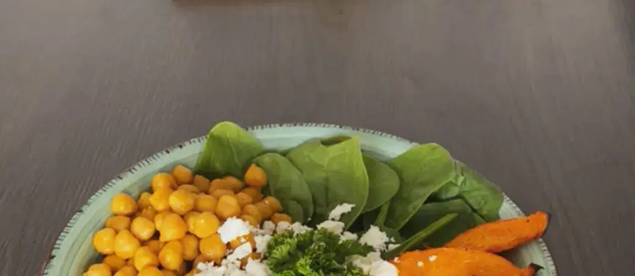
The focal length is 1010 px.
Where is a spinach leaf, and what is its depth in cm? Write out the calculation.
Position in the image: (333, 176)
Edge pixels: (313, 141), (356, 218)
Apparent size = sqrt((356 - 313)**2 + (218 - 141)**2) = 88 px
Actual size ~ 4.5 cm
Depth = focal length * actual size / apparent size = 1010 * 4.5 / 88 = 51.6 cm
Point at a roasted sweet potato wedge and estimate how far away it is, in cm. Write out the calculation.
Position in the image: (501, 233)
Edge pixels: (443, 246), (549, 222)
Apparent size = sqrt((549 - 443)**2 + (246 - 222)**2) = 109 px
Actual size ~ 5.2 cm
Depth = focal length * actual size / apparent size = 1010 * 5.2 / 109 = 48.2 cm
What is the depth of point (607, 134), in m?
0.596
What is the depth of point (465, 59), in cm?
65.3
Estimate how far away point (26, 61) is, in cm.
64.6
